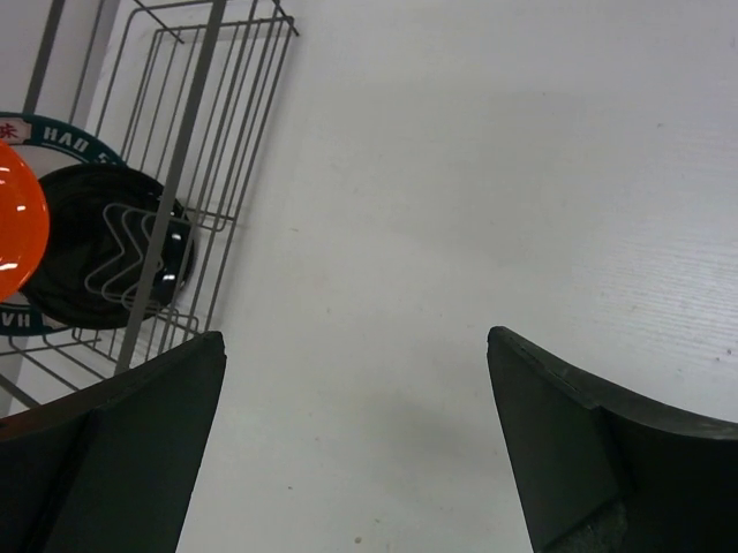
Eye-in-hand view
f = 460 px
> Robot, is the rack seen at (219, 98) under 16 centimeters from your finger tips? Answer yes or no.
no
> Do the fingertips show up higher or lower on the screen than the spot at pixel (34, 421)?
higher
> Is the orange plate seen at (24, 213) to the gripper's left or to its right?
left
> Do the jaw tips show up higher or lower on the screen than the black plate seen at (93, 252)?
lower
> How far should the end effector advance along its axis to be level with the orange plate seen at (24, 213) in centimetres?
~17.5 centimeters
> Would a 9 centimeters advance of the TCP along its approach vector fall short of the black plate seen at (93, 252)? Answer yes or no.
yes
